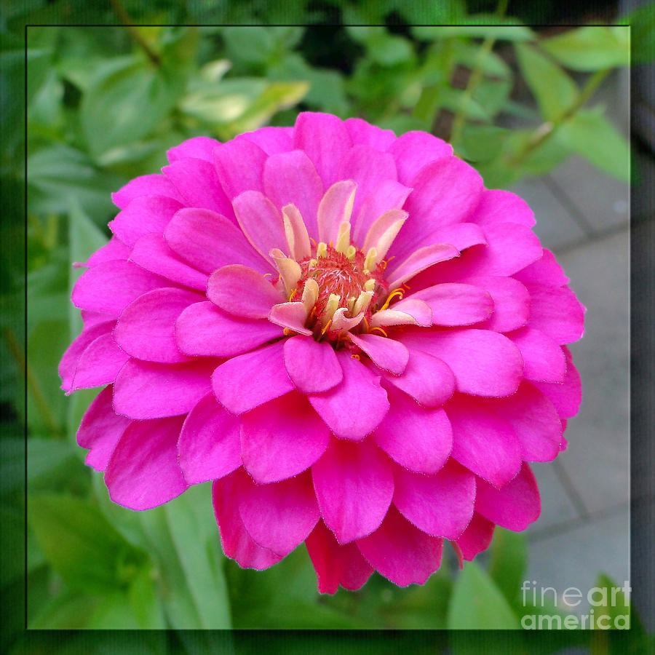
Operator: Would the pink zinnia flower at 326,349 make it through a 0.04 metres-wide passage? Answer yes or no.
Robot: no
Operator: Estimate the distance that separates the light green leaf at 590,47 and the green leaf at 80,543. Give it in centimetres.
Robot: Estimated: 19.9 centimetres.
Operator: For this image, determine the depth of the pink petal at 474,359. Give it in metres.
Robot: Roughly 0.172 metres from the viewpoint.
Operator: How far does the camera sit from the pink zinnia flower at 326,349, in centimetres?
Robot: 17.6 centimetres, roughly.
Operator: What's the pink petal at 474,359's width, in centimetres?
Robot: I'd estimate 1.3 centimetres.
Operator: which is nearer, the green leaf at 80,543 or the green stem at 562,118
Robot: The nearer one is the green leaf.
